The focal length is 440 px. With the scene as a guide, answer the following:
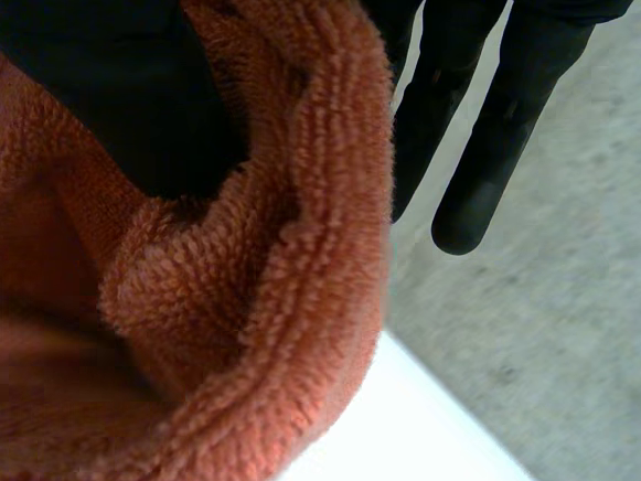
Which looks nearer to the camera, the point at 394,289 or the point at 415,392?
the point at 415,392

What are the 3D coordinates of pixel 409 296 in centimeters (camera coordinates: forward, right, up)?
(62.5, 12.9, -8.0)

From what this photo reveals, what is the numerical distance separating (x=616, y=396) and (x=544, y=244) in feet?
0.656

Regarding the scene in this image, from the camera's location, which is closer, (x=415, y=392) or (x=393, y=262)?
(x=415, y=392)

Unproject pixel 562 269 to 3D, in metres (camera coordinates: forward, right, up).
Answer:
(0.554, 0.311, -0.038)

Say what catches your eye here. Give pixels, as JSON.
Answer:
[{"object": "orange towel", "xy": [306, 253]}]

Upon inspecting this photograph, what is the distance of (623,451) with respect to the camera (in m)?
0.510

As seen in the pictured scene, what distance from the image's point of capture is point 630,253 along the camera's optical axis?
1.731 feet

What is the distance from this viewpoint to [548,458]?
21.18 inches

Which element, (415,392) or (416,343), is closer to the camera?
(415,392)

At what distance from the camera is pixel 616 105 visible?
1.808ft

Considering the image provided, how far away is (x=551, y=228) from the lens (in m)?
0.564

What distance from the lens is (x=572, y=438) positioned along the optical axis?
0.531m

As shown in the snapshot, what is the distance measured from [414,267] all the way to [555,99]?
296 mm

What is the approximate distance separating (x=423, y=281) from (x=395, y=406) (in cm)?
24.5

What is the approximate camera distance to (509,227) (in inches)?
23.00

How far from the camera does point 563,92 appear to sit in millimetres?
578

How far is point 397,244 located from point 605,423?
33.8cm
